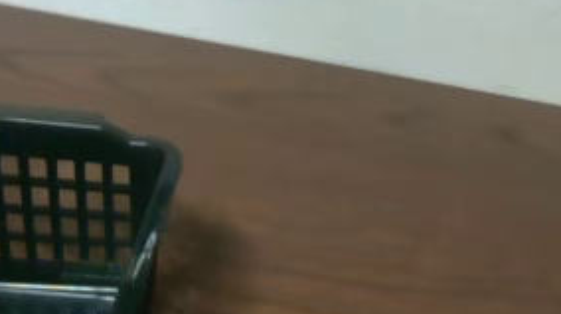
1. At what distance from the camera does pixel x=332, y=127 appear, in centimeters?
It's about 51.2 cm away.
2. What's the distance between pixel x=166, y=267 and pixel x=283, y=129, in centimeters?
My estimate is 17.3 cm.
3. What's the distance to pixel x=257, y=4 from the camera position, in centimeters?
60.0 cm.
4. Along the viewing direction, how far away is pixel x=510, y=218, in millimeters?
Roughly 422 mm.
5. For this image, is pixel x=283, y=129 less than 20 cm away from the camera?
No
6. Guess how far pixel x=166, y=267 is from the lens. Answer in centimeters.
Around 36.4 cm.
